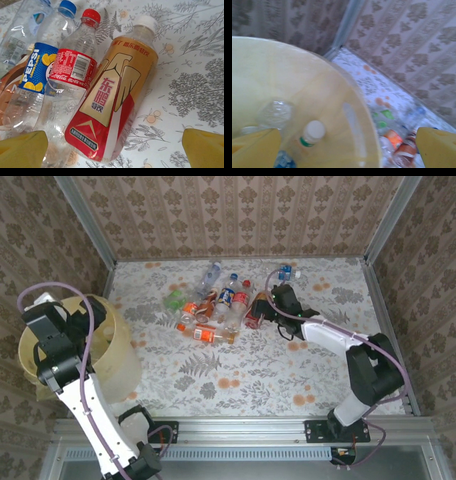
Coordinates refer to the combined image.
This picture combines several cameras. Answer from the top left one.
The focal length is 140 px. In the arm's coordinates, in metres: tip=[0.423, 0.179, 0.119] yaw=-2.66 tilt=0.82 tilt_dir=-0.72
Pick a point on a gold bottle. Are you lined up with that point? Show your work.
Gold bottle: pixel (115, 94)
Spot straight below the gripper: (141, 131)
Offset right in the image ≈ -0.013 m
Offset up in the image ≈ 0.038 m
Image right, in the arm's axes = (cos(yaw), sin(yaw)) = (cos(-2.66), sin(-2.66)) = (-0.886, -0.463)
Image up, in the arm's axes = (-sin(yaw), cos(yaw)) = (0.463, -0.886)
Move = offset right × image right + offset up × image up = -0.013 × (-0.886, -0.463) + 0.038 × (0.463, -0.886) = (0.029, -0.028) m
New position = tip + move = (0.423, 0.179) + (0.029, -0.028) = (0.452, 0.151) m
Distance to move = √(0.029² + (-0.028)²) = 0.040 m
Lined up (within 0.02 m)? 0.040 ≥ 0.02, so no
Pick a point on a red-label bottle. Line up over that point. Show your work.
Red-label bottle: pixel (71, 70)
Spot straight below the gripper: (141, 131)
Offset right in the image ≈ -0.076 m
Offset up in the image ≈ 0.079 m
Image right, in the arm's axes = (cos(yaw), sin(yaw)) = (cos(-2.66), sin(-2.66)) = (-0.886, -0.463)
Image up, in the arm's axes = (-sin(yaw), cos(yaw)) = (0.463, -0.886)
Move = offset right × image right + offset up × image up = -0.076 × (-0.886, -0.463) + 0.079 × (0.463, -0.886) = (0.104, -0.035) m
New position = tip + move = (0.423, 0.179) + (0.104, -0.035) = (0.527, 0.144) m
Distance to move = √(0.104² + (-0.035)²) = 0.110 m
Lined up before moving (within 0.02 m)? 0.110 ≥ 0.02, so no
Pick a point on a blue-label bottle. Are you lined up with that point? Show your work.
Blue-label bottle: pixel (36, 66)
Spot straight below the gripper: (141, 131)
Offset right in the image ≈ -0.140 m
Offset up in the image ≈ 0.096 m
Image right, in the arm's axes = (cos(yaw), sin(yaw)) = (cos(-2.66), sin(-2.66)) = (-0.886, -0.463)
Image up, in the arm's axes = (-sin(yaw), cos(yaw)) = (0.463, -0.886)
Move = offset right × image right + offset up × image up = -0.140 × (-0.886, -0.463) + 0.096 × (0.463, -0.886) = (0.168, -0.020) m
New position = tip + move = (0.423, 0.179) + (0.168, -0.020) = (0.591, 0.159) m
Distance to move = √(0.168² + (-0.020)²) = 0.169 m
Lined up (within 0.02 m)? 0.169 ≥ 0.02, so no
